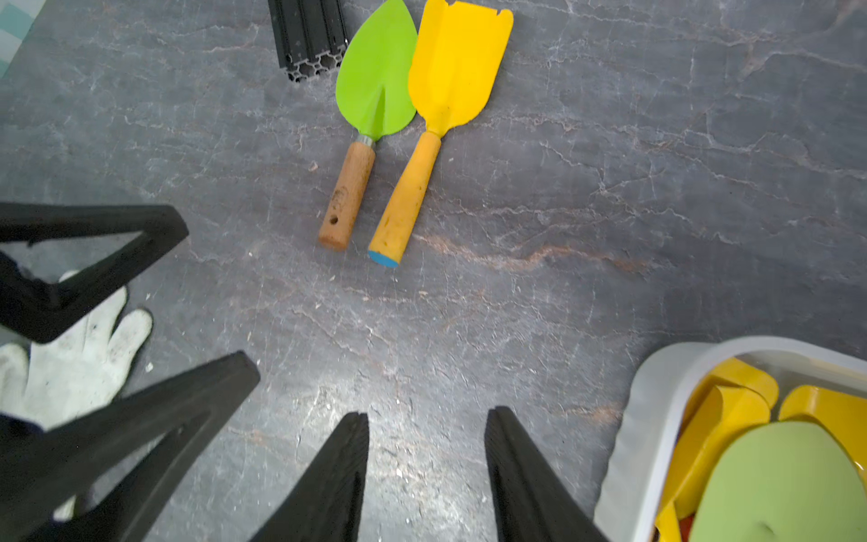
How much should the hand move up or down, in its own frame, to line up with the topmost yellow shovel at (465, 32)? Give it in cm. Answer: up: 13.3 cm
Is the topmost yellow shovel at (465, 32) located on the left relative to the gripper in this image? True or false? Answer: false
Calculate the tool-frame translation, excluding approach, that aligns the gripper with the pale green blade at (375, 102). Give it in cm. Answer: left: 4.6 cm, then up: 8.6 cm
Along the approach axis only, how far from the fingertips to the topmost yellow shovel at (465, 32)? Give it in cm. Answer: ~23.1 cm
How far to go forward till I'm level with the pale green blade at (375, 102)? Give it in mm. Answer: ~226 mm
